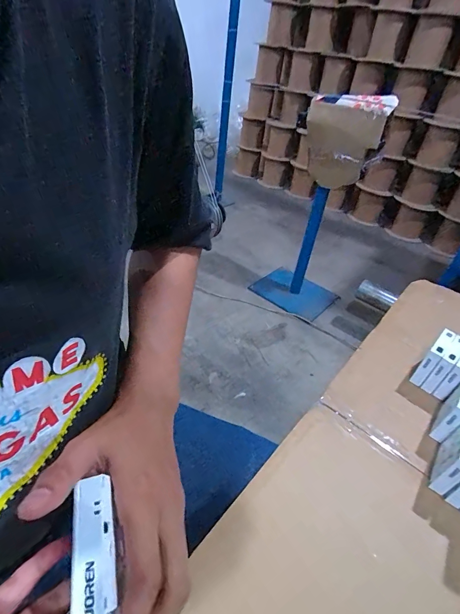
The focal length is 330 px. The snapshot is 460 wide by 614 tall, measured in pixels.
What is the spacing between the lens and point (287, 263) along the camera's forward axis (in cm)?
226.4

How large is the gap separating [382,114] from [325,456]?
52.49 inches

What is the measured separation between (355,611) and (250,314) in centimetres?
158.9

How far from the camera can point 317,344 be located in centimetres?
181.6

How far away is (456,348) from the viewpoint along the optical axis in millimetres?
610

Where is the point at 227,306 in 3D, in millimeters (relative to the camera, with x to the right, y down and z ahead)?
(-17, -5, 2045)

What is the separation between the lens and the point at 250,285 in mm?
2186

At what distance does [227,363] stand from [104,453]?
1409 mm

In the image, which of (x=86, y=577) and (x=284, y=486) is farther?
(x=284, y=486)

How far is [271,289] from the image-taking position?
2.166m

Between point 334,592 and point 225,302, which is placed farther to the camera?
point 225,302

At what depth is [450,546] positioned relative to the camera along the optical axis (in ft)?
1.394

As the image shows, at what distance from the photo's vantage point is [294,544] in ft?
1.656

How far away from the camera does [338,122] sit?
1.478m

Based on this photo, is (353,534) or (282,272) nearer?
(353,534)

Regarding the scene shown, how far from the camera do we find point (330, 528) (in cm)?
48.4

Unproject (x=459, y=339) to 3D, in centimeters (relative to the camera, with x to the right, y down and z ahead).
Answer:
(43.1, 6.0, 63.0)

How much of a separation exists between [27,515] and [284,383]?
1.434 metres

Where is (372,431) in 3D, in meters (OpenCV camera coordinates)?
(0.237, 0.207, 0.557)

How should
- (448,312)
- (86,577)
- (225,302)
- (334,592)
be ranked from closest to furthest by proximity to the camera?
1. (86,577)
2. (334,592)
3. (448,312)
4. (225,302)

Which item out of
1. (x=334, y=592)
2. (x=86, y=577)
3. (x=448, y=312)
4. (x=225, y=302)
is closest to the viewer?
(x=86, y=577)

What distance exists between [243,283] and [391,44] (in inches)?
66.80

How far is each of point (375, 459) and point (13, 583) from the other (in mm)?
465
